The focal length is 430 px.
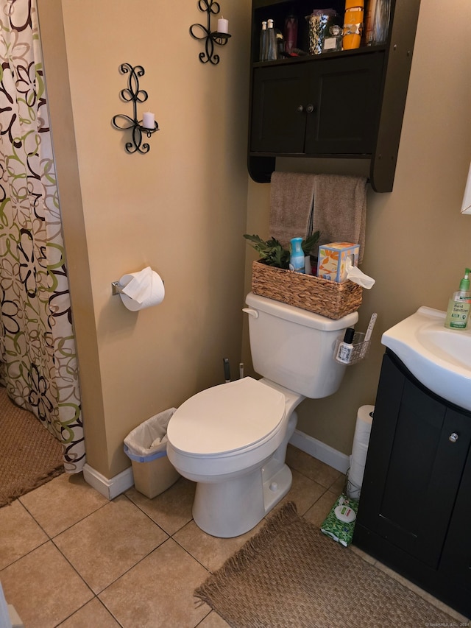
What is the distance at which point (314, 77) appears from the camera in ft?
4.82

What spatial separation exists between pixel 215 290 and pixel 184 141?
666 millimetres

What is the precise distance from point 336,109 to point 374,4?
30cm

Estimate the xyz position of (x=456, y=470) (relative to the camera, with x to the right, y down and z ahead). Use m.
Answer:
(0.66, 0.47, 1.29)

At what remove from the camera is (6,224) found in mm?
1946

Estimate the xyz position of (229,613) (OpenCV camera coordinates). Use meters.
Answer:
(-0.02, 0.97, 1.40)

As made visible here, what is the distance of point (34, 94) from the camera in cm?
146

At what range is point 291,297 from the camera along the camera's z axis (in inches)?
65.4

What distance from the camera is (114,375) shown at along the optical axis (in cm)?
168

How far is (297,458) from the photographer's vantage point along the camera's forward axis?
2111 mm

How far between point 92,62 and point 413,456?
5.20ft

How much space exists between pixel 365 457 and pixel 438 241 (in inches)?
34.5

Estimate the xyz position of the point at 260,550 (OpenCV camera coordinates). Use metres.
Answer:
(0.10, 0.89, 1.62)

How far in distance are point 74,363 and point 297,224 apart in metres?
1.05

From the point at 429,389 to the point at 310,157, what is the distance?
3.20 feet

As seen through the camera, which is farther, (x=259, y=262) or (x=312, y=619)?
(x=259, y=262)

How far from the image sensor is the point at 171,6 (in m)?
1.48

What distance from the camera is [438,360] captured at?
1.19m

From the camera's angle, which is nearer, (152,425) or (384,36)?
(384,36)

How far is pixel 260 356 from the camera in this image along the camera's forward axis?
1.85 meters

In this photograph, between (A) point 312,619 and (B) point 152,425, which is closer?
(A) point 312,619
